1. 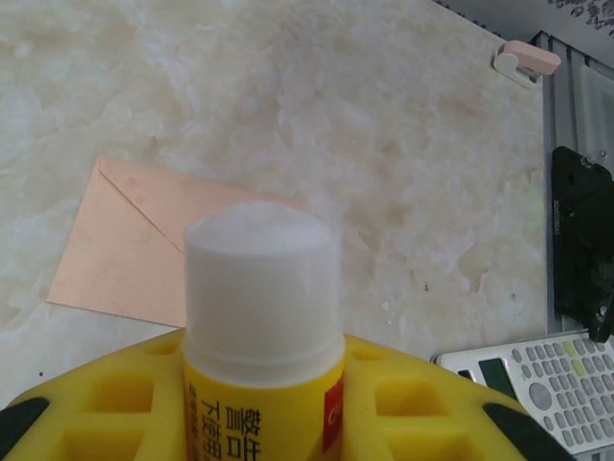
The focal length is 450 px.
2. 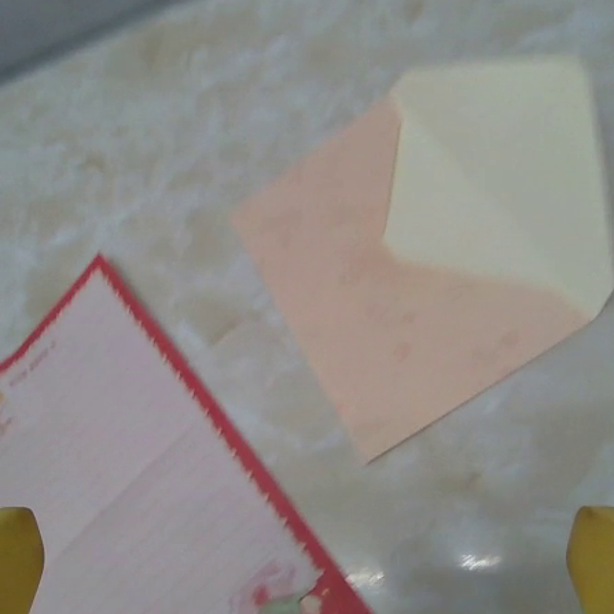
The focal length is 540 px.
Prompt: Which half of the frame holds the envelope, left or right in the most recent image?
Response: right

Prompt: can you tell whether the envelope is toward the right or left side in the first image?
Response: left

